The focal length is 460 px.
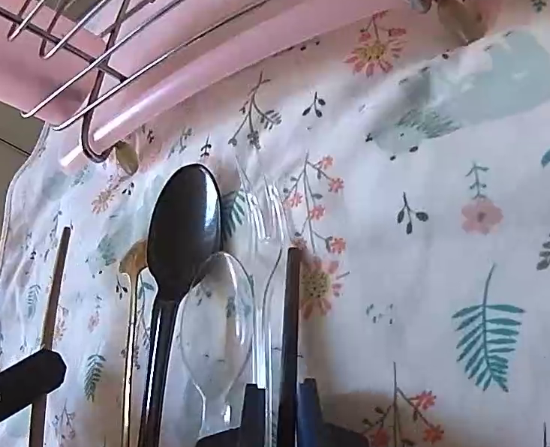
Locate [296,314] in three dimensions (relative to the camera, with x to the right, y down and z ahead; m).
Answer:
(0.007, 0.028, 0.139)

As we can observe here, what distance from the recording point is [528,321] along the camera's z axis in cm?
9.9

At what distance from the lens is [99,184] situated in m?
0.271

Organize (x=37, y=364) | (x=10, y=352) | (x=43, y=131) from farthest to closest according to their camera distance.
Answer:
(x=43, y=131) > (x=10, y=352) > (x=37, y=364)

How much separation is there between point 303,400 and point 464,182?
0.241 feet

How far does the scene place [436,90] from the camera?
142 mm

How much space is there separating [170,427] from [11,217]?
0.257m

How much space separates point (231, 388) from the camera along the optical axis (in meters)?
0.147

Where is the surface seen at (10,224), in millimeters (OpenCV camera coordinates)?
(-209, -4, 326)

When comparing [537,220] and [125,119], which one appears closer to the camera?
[537,220]

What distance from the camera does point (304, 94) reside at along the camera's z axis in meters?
0.177

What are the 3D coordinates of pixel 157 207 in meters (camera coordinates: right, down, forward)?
(-0.049, -0.007, 0.189)

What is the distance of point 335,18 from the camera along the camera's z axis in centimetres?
14.7

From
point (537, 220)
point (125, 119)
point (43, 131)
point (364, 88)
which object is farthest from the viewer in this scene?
point (43, 131)

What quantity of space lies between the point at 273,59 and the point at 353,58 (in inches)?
1.71

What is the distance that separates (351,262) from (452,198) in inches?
1.42

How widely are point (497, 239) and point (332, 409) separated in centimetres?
6.5

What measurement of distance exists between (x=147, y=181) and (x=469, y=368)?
177mm

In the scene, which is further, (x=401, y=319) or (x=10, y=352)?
(x=10, y=352)

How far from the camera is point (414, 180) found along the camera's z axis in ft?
0.434

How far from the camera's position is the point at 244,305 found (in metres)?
0.158

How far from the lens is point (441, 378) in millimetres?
107

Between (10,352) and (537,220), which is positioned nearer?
(537,220)
